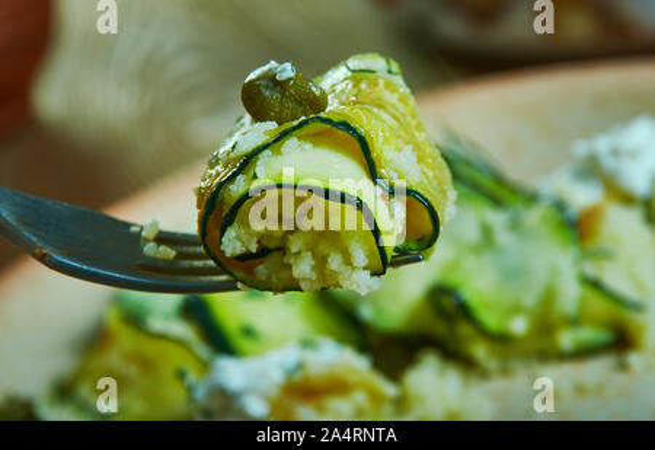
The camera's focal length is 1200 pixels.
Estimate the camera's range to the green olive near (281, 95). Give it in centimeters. approximately 17 centimeters
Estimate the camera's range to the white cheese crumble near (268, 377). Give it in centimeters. approximately 23 centimeters
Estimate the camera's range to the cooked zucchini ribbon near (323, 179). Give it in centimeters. approximately 16 centimeters
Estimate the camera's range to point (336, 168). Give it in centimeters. approximately 16 centimeters
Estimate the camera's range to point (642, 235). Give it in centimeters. approximately 27 centimeters
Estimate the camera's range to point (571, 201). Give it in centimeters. approximately 27 centimeters
